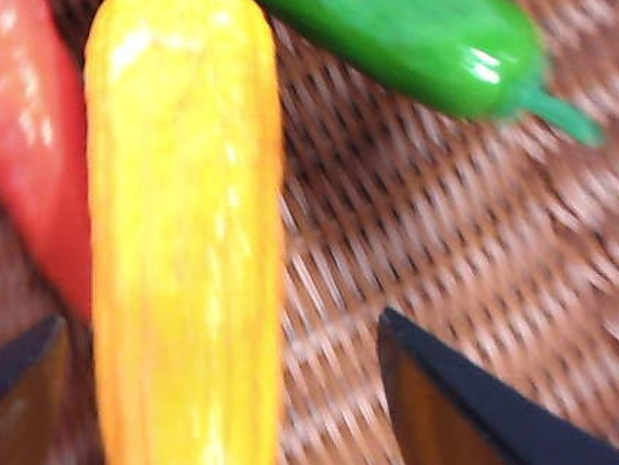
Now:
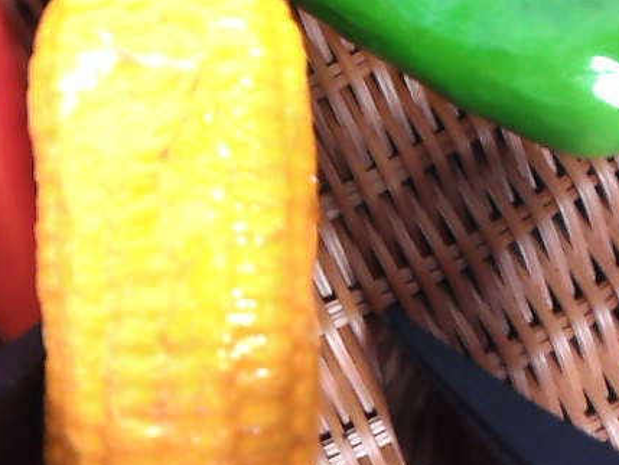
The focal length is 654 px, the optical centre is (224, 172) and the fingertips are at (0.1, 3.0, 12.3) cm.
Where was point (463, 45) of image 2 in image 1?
[382, 41]
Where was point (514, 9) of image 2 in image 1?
[414, 17]
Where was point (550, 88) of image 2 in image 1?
[440, 70]
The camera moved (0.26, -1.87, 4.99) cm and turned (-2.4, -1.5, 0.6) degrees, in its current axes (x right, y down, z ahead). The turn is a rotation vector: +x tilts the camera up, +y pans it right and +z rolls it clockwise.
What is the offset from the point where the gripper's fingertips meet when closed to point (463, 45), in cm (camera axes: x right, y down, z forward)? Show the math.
Same point in image 1: (382, 41)
Lens distortion: small
With the camera's turn undone = (382, 41) rotated by (2.4, 1.5, -0.6) degrees = (400, 9)
Disparity in x = 400 - 463 = -63 px
Pixels from centre = 400 - 224 = 176 px
Depth = (focal length × move right - pixels from centre × move ahead) / disparity = (654 × 0.26 - 176 × 4.99) / (-63) = (170.04 - 878.24) / (-63) = -708.2 / (-63) = 11.2 cm
Right of the camera = (x - centre x) × depth / focal length = (463 - 224) × 11.2 / 654 = 4.1 cm
Down from the camera = (y - centre y) × depth / focal length = (45 - 172) × 11.2 / 654 = -2.2 cm
From the fingertips = (right, down, depth) - fingertips = (4.1, -2.2, 11.2) - (0.1, 3.0, 12.3) = (4.0, -5.2, -1.1) cm
If I closed now, would that point be between the fingertips? no
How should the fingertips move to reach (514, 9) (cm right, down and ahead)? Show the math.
Same point in image 1: (414, 17)
Lens distortion: small
With the camera's turn undone = (414, 17) rotated by (2.4, 1.5, -0.6) degrees = (433, -16)
Disparity in x = 433 - 514 = -81 px
Pixels from centre = 433 - 224 = 209 px
Depth = (focal length × move right - pixels from centre × move ahead) / disparity = (654 × 0.26 - 209 × 4.99) / (-81) = (170.04 - 1042.91) / (-81) = -872.87 / (-81) = 10.8 cm
Right of the camera = (x - centre x) × depth / focal length = (514 - 224) × 10.8 / 654 = 4.8 cm
Down from the camera = (y - centre y) × depth / focal length = (9 - 172) × 10.8 / 654 = -2.7 cm
From the fingertips = (right, down, depth) - fingertips = (4.8, -2.7, 10.8) - (0.1, 3.0, 12.3) = (4.7, -5.7, -1.5) cm
If I closed now, would that point be between the fingertips? no
